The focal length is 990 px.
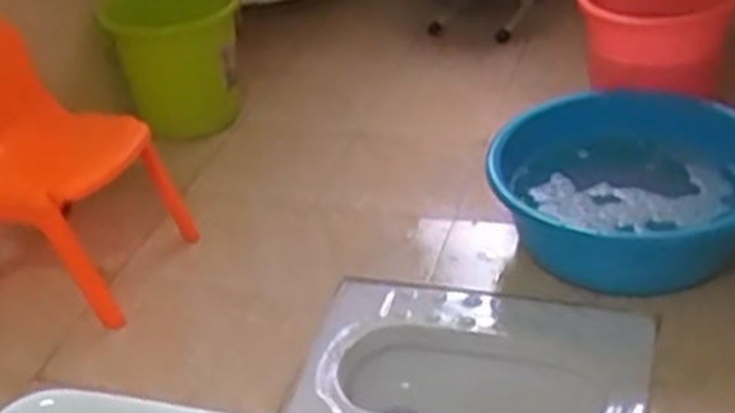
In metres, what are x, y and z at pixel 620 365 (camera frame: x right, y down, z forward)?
(0.411, 0.258, 1.621)

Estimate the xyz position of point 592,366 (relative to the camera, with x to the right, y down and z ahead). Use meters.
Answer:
(0.371, 0.264, 1.647)

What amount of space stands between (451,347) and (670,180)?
0.500 m

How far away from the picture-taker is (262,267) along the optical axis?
1910 mm

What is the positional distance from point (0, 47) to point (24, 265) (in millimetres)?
464

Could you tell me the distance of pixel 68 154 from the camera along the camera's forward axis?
69.46 inches

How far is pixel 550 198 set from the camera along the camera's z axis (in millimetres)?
1838

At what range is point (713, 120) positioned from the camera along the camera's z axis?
1.705 meters

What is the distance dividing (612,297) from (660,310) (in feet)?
0.280

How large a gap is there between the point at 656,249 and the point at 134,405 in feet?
4.257

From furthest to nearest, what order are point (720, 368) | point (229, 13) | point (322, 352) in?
point (229, 13)
point (322, 352)
point (720, 368)

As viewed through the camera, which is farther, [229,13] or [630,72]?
[229,13]

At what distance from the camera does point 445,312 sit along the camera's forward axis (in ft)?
5.703

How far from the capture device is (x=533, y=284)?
1.732 m

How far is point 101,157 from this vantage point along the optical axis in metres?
1.799

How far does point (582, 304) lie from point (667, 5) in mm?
649

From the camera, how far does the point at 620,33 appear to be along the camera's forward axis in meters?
1.931

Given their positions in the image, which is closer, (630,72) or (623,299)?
(623,299)

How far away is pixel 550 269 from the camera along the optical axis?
5.685ft

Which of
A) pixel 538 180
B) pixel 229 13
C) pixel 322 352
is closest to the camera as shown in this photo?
pixel 322 352

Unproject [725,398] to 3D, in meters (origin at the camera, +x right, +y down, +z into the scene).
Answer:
(0.560, 0.301, 1.568)

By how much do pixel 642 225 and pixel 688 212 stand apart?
0.371ft
